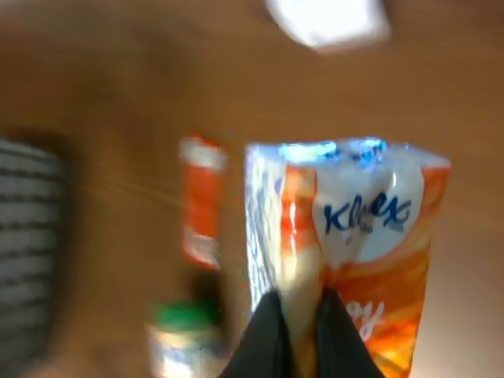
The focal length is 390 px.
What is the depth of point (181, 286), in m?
0.486
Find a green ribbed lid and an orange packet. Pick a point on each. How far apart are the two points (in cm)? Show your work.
Green ribbed lid: at (184, 316), depth ≈ 41.9 cm
Orange packet: at (203, 156), depth ≈ 47.7 cm
Difference in the image plane ≈ 17.6 cm
Depth difference = 47.7 − 41.9 = 5.8 cm
Total distance = √(difference in the image plane² + depth difference²) = √(17.6² + 5.8²) = 18.5 cm
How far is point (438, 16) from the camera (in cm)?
37.7
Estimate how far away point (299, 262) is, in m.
0.079
